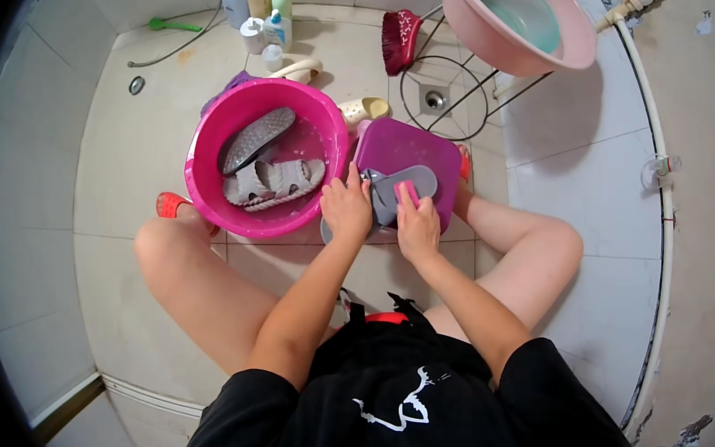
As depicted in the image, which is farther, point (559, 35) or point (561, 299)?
point (561, 299)

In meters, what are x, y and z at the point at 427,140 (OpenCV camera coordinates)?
(0.156, -0.187, 0.587)

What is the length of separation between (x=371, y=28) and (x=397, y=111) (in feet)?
1.22

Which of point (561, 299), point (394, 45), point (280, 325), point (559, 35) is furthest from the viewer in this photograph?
point (394, 45)

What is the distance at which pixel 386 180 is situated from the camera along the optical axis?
548mm

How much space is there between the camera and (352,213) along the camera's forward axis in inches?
19.40

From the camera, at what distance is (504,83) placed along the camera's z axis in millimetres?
909

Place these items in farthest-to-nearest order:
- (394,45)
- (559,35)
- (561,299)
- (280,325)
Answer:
(394,45) > (561,299) > (559,35) > (280,325)

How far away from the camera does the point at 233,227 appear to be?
1.957 ft

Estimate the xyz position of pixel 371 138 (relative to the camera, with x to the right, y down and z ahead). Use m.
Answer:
(0.029, -0.184, 0.577)

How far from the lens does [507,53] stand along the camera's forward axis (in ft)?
1.16

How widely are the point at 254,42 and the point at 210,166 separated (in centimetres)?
46.3

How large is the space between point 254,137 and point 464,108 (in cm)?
74.8

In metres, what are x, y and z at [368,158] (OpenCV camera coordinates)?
(0.022, -0.137, 0.572)

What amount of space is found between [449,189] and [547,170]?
45.2 cm

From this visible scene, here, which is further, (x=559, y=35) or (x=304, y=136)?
(x=304, y=136)

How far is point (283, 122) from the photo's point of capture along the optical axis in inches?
28.19

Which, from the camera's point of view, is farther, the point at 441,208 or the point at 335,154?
the point at 335,154

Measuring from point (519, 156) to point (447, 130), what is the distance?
0.969ft

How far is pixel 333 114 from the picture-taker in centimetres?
62.7

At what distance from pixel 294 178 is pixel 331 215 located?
0.822 ft

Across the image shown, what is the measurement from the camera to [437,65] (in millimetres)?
906

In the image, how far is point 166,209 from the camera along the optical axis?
0.69m
